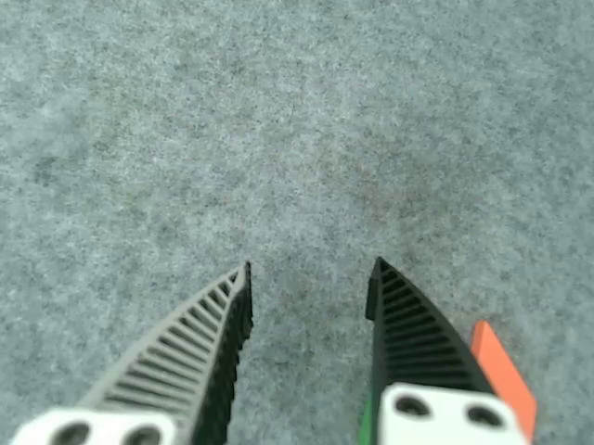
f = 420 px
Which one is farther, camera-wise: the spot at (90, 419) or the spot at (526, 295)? The spot at (526, 295).
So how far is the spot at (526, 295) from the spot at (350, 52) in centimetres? Approx. 13.4 centimeters.
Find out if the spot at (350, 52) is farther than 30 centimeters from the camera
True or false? False.
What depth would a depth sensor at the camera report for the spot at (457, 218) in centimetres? Approx. 18.4 centimeters.
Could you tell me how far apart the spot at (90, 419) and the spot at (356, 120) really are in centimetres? Approx. 15.5 centimeters.
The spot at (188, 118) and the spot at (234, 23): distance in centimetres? Approx. 5.1 centimeters.
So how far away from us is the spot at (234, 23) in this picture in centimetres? Approx. 19.0 centimeters.
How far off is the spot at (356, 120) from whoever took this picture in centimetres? Approx. 18.8 centimeters.
